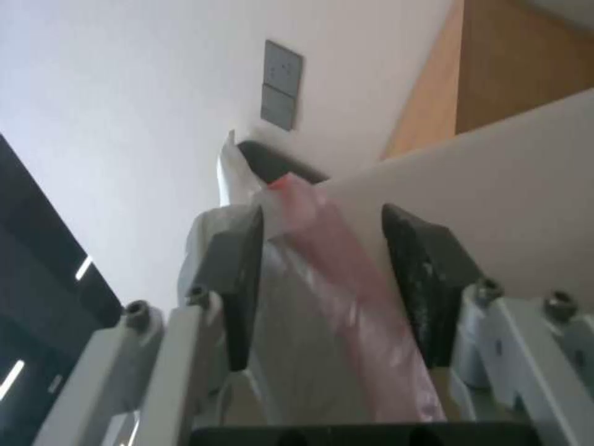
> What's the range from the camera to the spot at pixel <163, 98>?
approximately 85.6 centimeters
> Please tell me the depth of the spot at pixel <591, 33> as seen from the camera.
approximately 45.6 centimeters
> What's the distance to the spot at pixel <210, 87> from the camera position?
approximately 77.9 centimeters
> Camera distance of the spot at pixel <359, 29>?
approximately 54.9 centimeters
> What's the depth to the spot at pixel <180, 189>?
approximately 114.4 centimeters
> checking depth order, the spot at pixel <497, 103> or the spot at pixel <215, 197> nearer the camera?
the spot at pixel <497, 103>
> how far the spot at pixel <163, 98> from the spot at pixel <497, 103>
approximately 81.9 centimeters
